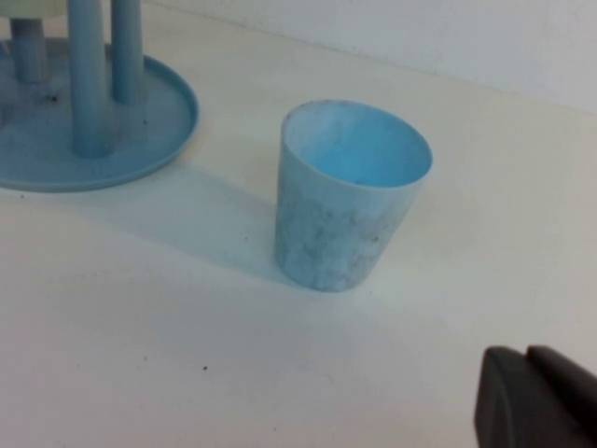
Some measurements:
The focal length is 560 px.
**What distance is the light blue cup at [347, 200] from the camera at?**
10.5 in or so.

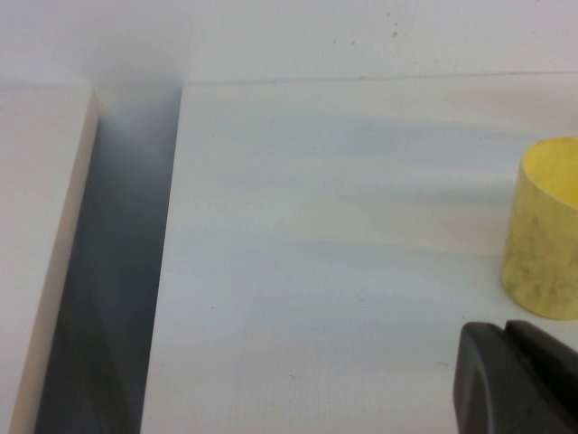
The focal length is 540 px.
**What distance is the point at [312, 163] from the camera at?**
18.6 in or so.

